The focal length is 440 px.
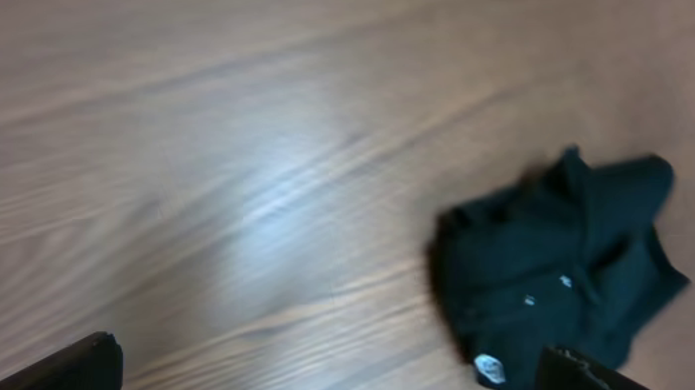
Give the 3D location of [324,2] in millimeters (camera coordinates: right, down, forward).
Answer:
(-22, -174, 394)

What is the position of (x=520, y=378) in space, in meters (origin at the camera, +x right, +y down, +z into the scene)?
(0.139, 0.148, 0.350)

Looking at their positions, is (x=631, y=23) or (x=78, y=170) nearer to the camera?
(x=78, y=170)

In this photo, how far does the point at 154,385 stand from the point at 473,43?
414mm

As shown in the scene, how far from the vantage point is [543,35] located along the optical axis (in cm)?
45.4

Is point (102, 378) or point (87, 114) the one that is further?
point (87, 114)

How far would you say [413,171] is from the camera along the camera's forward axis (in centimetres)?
39.8

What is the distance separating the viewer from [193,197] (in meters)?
0.344

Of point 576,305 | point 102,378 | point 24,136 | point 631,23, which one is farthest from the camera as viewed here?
point 631,23

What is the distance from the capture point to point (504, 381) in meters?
0.354

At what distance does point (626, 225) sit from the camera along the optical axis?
0.373 metres

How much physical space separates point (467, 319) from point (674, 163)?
1.045 ft

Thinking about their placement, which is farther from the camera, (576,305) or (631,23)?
(631,23)

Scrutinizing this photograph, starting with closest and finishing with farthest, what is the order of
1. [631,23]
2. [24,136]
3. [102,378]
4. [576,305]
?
[102,378]
[24,136]
[576,305]
[631,23]

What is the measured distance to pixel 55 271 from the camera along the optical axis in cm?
31.2

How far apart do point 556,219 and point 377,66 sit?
0.669 feet

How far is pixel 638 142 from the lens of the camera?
470mm

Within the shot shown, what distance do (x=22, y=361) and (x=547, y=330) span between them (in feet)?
1.306

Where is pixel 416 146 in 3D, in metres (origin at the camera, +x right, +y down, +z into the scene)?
(0.062, -0.044, 0.402)

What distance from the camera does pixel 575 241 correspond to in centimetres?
35.9

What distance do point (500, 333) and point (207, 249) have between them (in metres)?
0.242

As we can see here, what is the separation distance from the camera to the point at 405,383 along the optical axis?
1.223ft

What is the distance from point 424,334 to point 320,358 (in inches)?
3.74
